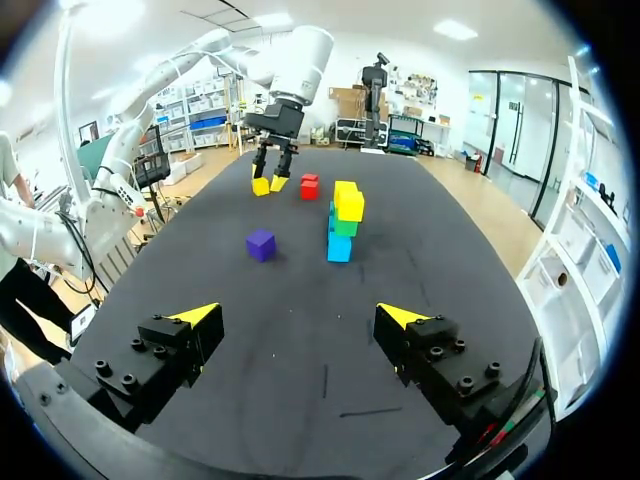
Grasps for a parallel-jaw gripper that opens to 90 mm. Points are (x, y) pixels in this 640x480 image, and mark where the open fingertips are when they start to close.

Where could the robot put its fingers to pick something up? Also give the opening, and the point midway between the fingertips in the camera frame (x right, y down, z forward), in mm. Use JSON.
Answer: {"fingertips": [[326, 210], [368, 215]], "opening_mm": 58, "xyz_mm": [56, -28, 285]}

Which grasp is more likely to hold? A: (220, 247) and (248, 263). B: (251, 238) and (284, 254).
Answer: B

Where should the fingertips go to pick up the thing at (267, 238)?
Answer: [[249, 260], [276, 240]]

